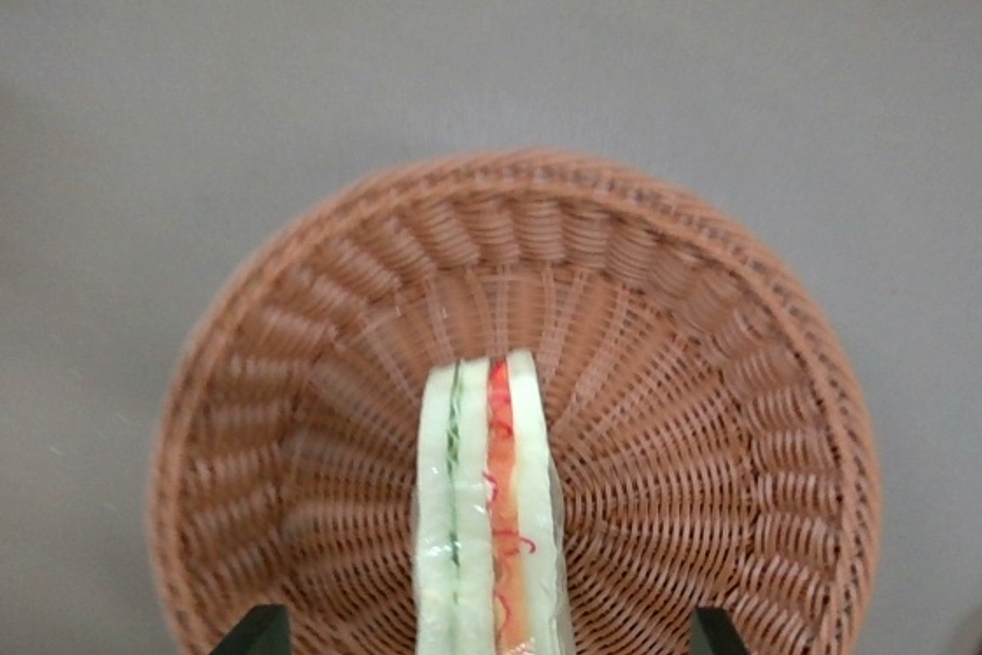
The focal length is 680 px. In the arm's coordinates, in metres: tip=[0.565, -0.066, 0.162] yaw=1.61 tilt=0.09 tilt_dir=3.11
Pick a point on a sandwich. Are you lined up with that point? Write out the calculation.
Sandwich: at (492, 577)
Where the gripper would land: (507, 539)
Gap right in the image ≈ -0.005 m
Gap up in the image ≈ -0.012 m
Image right, in the arm's axes = (cos(yaw), sin(yaw)) = (cos(1.61), sin(1.61)) = (-0.039, 0.999)
Image up, in the arm's axes = (-sin(yaw), cos(yaw)) = (-0.999, -0.039)
Move = gap right × image right + gap up × image up = -0.005 × (-0.039, 0.999) + (-0.012) × (-0.999, -0.039) = (0.012, -0.005) m
New position = tip + move = (0.565, -0.066) + (0.012, -0.005) = (0.577, -0.071) m
Length of the move = √(0.012² + (-0.005)²) = 0.013 m
Lined up (within 0.02 m)? 0.013 < 0.02, so yes
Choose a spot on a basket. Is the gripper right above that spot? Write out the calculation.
Basket: at (716, 323)
Where the gripper would land: (507, 539)
Gap right in the image ≈ 0.087 m
Gap up in the image ≈ 0.075 m
Image right, in the arm's axes = (cos(yaw), sin(yaw)) = (cos(1.61), sin(1.61)) = (-0.039, 0.999)
Image up, in the arm's axes = (-sin(yaw), cos(yaw)) = (-0.999, -0.039)
Move = gap right × image right + gap up × image up = 0.087 × (-0.039, 0.999) + 0.075 × (-0.999, -0.039) = (-0.078, 0.084) m
New position = tip + move = (0.565, -0.066) + (-0.078, 0.084) = (0.487, 0.018) m
Length of the move = √((-0.078)² + 0.084²) = 0.115 m
Lined up (within 0.02 m)? 0.115 ≥ 0.02, so no
